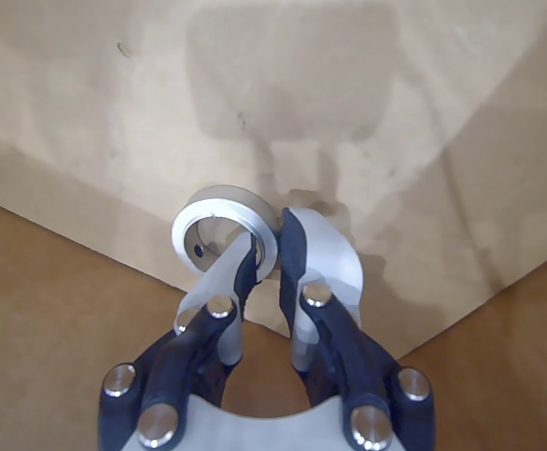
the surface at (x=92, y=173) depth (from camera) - 13 cm
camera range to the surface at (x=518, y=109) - 9 cm
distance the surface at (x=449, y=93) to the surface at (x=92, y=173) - 15 cm
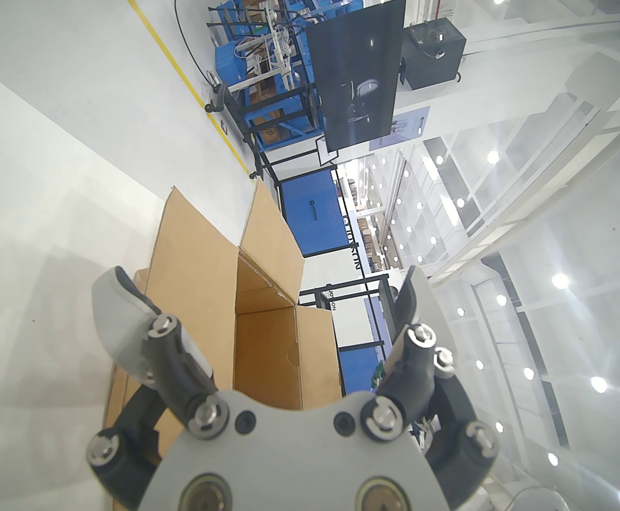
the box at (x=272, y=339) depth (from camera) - 54 cm
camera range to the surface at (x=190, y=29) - 210 cm
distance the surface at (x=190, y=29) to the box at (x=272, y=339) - 305 cm
